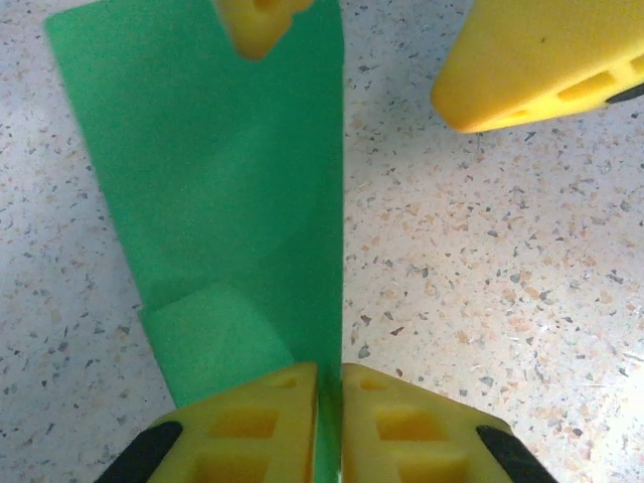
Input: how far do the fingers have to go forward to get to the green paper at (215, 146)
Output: Approximately 8cm.
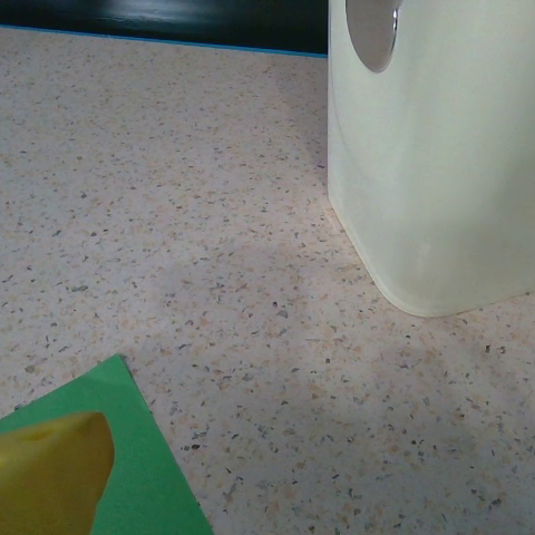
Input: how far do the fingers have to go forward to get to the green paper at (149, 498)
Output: Approximately 3cm.
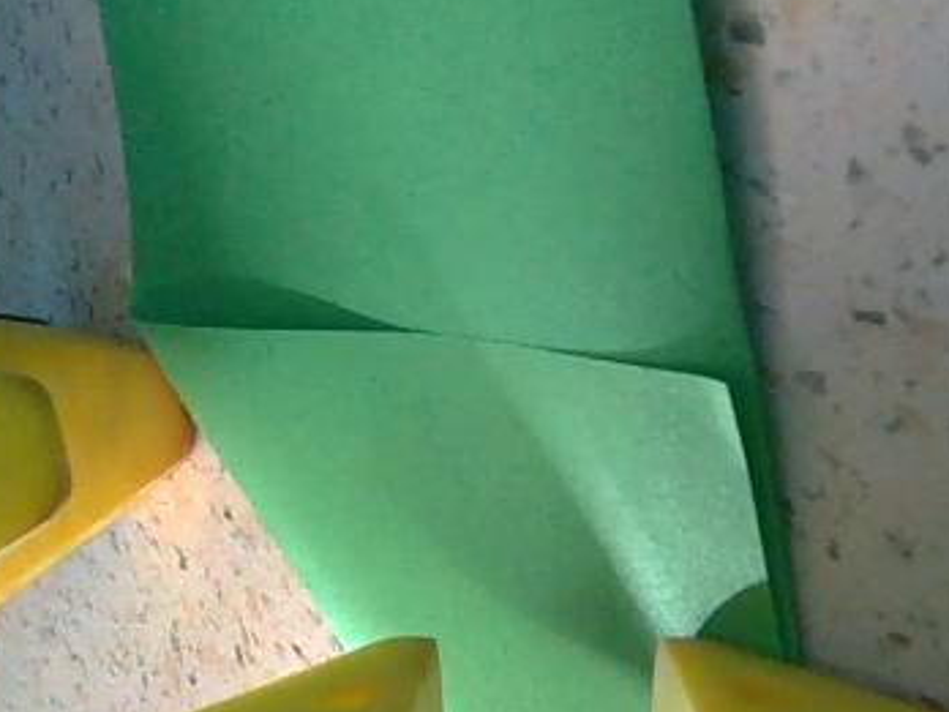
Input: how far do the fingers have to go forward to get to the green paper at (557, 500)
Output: Approximately 1cm.
